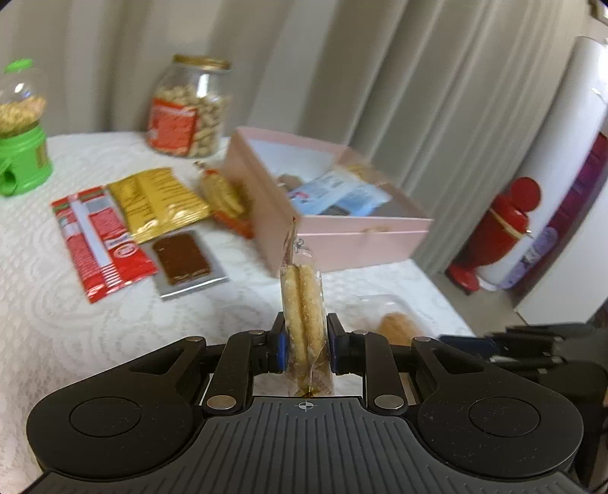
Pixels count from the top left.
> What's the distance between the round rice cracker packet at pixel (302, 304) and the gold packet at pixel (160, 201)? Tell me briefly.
Close to 196 mm.
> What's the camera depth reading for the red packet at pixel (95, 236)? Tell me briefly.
Estimated at 196 mm.
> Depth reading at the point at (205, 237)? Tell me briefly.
Its depth is about 264 mm.
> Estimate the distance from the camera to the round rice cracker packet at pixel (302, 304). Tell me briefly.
About 125 mm.
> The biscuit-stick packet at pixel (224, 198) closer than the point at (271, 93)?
yes
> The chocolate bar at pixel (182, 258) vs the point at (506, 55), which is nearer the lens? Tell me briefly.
Pretty sure it's the chocolate bar at pixel (182, 258).
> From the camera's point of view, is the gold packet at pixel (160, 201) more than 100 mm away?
yes
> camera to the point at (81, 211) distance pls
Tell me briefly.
208 mm.
